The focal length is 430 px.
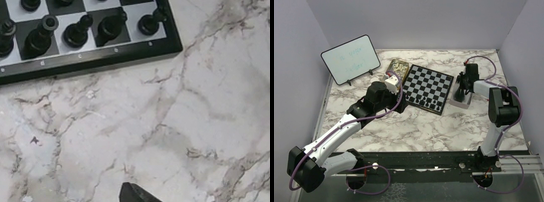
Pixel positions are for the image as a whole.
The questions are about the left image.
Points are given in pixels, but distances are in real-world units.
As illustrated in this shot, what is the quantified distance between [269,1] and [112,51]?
0.603 ft

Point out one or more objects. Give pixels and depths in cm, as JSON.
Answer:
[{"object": "marble table", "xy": [225, 123], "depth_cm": 40.7}]

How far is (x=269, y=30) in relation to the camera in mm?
453

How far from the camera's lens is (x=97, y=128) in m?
0.355

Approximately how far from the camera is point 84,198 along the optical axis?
0.336 metres

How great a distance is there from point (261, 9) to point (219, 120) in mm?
124

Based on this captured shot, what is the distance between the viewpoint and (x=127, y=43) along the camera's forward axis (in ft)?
1.205

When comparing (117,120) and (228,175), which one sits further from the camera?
(228,175)

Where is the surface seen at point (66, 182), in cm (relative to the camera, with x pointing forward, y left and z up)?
(33.3, 5.4, -6.4)

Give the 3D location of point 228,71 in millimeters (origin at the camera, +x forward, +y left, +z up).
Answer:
(422, -81, 26)

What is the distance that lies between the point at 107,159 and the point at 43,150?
0.053 m

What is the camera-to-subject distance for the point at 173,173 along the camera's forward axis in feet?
1.227

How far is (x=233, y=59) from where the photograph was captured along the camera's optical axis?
42.8cm

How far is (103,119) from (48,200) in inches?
3.18

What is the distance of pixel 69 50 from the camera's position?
0.343m

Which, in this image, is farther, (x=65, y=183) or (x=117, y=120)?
(x=117, y=120)

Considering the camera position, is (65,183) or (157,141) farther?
(157,141)

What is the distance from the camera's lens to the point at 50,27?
1.054 feet
